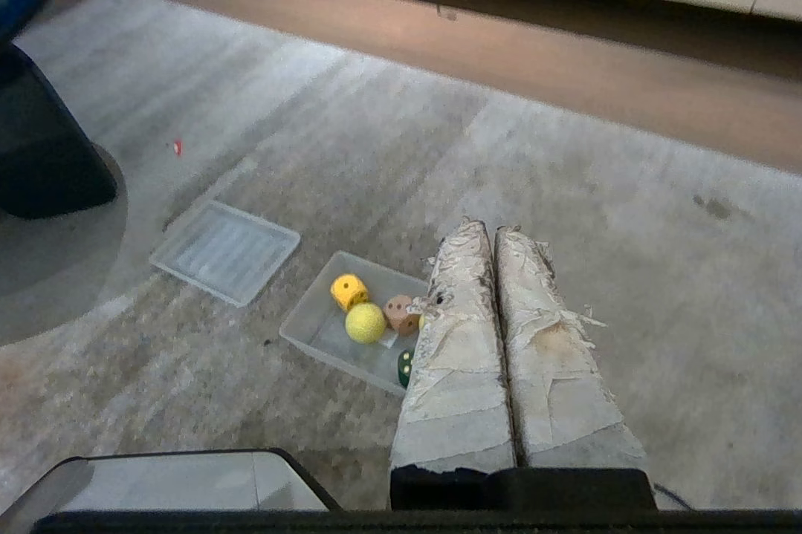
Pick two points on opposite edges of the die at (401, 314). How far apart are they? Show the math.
Actual size ≈ 6.7 cm
Edge pixels: (393, 297), (410, 333)
Apparent size = sqrt((410 - 393)^2 + (333 - 297)^2) = 40 px
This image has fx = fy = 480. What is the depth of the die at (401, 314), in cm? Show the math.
Depth = focal length * actual size / apparent size = 480 * 6.7 / 40 = 80.4 cm
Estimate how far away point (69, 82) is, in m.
1.436
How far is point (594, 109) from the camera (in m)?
1.105
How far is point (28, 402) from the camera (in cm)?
82.0
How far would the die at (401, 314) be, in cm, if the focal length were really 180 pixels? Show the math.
Depth = focal length * actual size / apparent size = 180 * 6.7 / 40 = 30.1 cm
